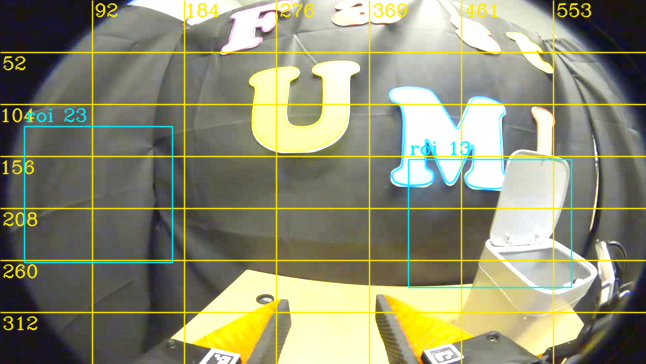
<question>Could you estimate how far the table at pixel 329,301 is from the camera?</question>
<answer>Its depth is about 54.1 centimetres.</answer>
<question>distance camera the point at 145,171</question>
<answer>65.7 centimetres from the camera.</answer>
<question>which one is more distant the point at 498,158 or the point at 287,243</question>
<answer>the point at 287,243</answer>
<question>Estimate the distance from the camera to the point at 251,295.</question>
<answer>That's 55.6 centimetres.</answer>
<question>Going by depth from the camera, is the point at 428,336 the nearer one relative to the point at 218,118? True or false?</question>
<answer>True</answer>
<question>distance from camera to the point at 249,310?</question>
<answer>47.9 centimetres or so.</answer>
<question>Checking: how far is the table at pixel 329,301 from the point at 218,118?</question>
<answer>Looks like 74.8 centimetres.</answer>
